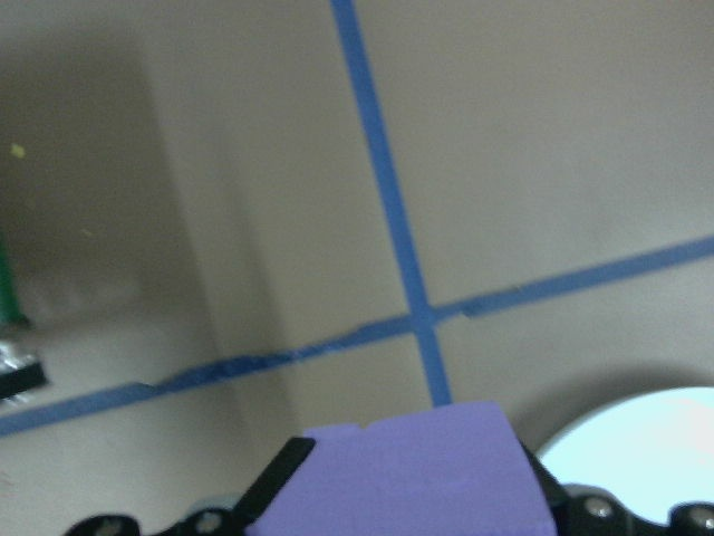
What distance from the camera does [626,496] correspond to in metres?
0.253

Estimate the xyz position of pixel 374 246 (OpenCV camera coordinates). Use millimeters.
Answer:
(6, -10, 247)

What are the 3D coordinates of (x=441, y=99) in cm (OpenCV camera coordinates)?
(3.7, -7.8, 24.0)

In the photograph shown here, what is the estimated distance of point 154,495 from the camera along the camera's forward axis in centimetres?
25.9

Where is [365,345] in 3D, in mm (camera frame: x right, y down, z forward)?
(2, 38, 252)

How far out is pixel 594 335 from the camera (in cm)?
25.3

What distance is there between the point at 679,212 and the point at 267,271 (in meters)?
0.200

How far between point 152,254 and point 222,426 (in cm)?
9.1

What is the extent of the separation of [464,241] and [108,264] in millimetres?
170

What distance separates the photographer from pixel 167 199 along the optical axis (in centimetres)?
24.2

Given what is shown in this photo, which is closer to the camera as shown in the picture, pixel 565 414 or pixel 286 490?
pixel 286 490

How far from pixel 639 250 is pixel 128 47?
25.7 centimetres

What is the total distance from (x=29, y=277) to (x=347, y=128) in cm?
16.7

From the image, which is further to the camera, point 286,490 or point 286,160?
point 286,160

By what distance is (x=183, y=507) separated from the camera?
260 millimetres

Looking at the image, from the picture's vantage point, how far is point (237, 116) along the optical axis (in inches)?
9.41

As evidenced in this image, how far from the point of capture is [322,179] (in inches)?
9.57

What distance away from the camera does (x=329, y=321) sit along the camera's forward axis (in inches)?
9.86

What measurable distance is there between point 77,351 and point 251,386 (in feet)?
0.281

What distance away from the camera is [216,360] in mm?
251

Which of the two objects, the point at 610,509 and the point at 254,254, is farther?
the point at 254,254
